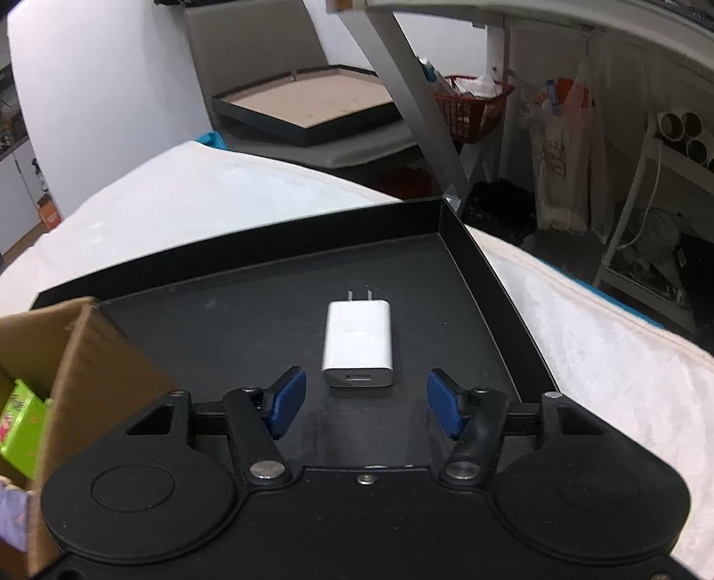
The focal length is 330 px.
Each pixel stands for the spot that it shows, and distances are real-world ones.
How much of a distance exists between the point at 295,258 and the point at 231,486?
215 millimetres

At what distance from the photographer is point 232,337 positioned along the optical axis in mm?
206

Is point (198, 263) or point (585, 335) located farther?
point (198, 263)

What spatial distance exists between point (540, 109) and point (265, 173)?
17.54 inches

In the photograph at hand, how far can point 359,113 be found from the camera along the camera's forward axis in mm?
523

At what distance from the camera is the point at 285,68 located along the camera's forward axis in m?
0.72

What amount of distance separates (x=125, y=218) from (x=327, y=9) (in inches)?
14.90

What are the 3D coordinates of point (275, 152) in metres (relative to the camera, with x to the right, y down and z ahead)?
(-0.150, -0.233, 0.502)

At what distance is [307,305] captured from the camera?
22.1cm

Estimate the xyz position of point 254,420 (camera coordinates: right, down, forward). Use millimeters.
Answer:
(-28, 32, 76)

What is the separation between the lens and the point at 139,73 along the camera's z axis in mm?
958

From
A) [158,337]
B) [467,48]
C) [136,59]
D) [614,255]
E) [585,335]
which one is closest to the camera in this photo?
[585,335]

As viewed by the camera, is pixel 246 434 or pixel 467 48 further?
pixel 467 48

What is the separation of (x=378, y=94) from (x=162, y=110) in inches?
44.74

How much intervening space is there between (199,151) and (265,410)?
56.0 cm

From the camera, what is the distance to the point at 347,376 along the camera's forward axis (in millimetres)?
171

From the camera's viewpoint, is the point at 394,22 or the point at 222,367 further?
the point at 394,22

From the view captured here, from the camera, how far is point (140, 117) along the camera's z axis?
3.541ft

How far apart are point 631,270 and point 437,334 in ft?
1.65

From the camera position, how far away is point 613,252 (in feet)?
1.48

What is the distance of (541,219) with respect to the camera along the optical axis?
512 millimetres

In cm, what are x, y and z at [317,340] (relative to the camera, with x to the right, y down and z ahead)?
(-2.9, 2.9, 20.1)

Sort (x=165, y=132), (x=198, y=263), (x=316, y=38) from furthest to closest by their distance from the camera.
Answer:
(x=165, y=132)
(x=316, y=38)
(x=198, y=263)
